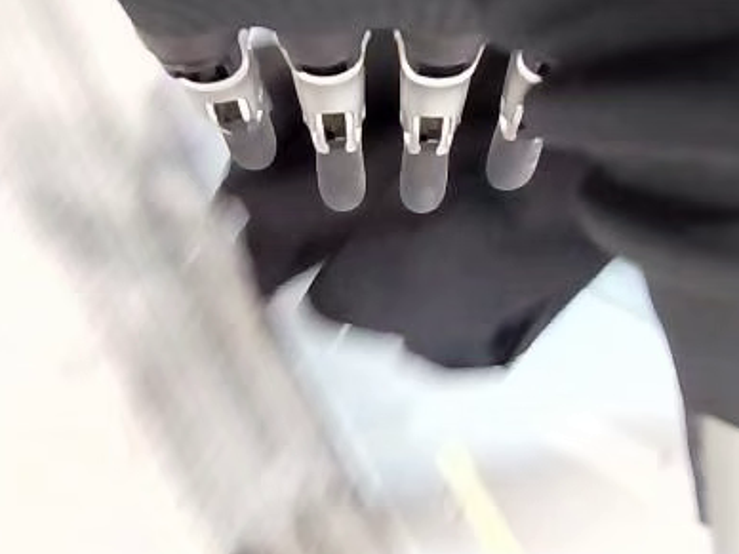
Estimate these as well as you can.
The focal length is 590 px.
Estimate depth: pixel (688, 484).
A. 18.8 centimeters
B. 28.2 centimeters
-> B
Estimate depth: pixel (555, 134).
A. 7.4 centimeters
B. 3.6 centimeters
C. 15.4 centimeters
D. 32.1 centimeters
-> A
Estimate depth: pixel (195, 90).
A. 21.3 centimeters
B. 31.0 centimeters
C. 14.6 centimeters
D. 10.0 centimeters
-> C
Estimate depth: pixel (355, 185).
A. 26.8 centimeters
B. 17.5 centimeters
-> B
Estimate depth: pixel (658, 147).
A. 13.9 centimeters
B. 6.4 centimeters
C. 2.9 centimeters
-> B
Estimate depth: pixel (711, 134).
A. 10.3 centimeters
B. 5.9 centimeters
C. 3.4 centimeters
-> B
